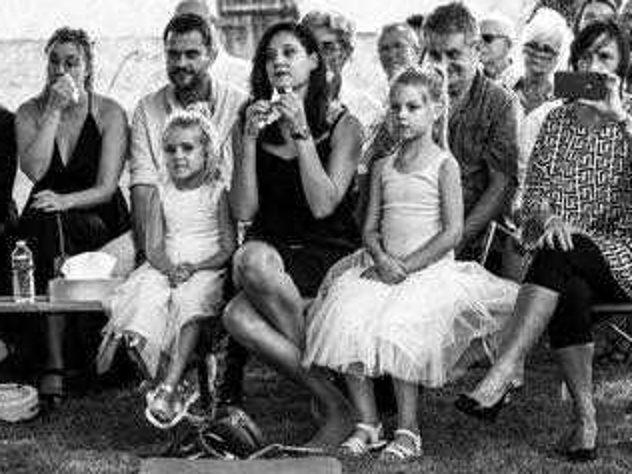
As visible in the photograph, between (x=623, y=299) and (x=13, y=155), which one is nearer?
(x=623, y=299)

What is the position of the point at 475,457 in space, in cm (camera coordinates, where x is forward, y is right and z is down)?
(612, 52, 72)

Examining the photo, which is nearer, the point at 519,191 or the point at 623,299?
the point at 623,299

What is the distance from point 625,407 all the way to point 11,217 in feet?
8.88

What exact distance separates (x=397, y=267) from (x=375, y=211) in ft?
0.86

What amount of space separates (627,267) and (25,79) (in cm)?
1597

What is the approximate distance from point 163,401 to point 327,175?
3.33ft

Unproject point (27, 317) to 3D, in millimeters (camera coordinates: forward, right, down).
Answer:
(7466, -1144, 316)

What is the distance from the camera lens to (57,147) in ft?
25.5

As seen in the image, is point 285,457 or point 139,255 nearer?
point 285,457

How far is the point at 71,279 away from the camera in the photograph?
693cm

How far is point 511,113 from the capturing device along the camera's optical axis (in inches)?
286

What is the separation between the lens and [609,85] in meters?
6.27

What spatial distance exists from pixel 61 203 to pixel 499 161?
1.79 metres

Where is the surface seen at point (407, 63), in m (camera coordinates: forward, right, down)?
(7.99, 0.39, -0.75)

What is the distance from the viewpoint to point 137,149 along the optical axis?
7697 millimetres

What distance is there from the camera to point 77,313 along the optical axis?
747 centimetres

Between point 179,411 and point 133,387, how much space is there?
3.94ft

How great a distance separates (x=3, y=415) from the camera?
6954 mm

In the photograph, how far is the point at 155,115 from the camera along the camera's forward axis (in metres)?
7.69

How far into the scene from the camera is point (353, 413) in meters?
6.46
